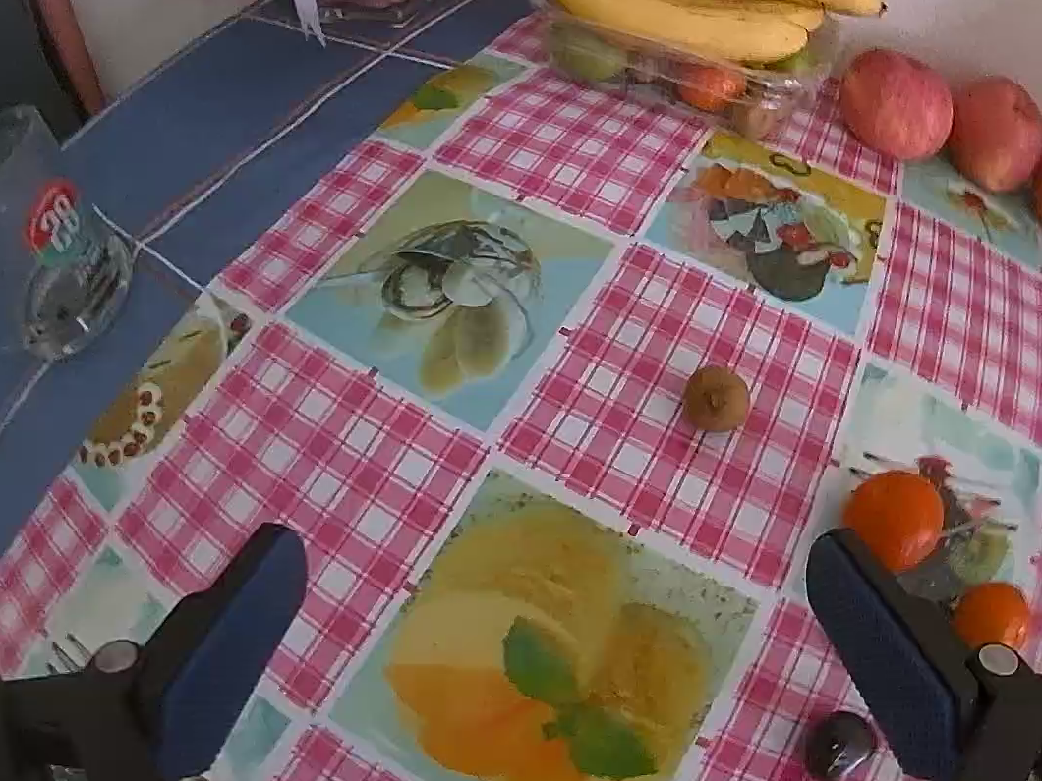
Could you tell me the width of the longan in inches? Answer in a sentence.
That'd be about 1.0 in.
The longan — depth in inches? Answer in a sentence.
The depth is 8.7 in.
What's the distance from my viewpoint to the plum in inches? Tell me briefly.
Close to 6.0 in.
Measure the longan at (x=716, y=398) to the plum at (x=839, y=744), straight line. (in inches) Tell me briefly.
Best guess: 5.3 in.
